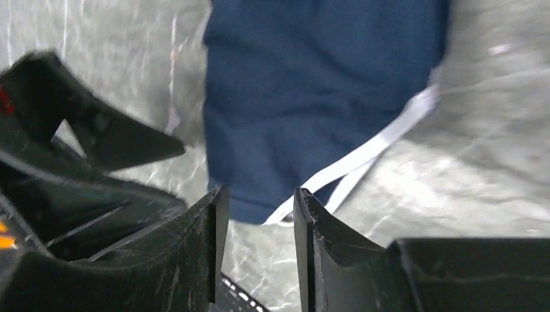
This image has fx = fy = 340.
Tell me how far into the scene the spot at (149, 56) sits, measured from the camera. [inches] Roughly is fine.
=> 11 inches.
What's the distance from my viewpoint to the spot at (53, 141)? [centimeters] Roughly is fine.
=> 23 centimeters.
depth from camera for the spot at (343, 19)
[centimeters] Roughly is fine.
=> 17 centimeters.
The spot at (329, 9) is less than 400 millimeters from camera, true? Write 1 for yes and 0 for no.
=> 1
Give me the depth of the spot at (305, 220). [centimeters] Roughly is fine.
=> 10 centimeters.
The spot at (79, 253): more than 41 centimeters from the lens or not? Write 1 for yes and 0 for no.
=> 0
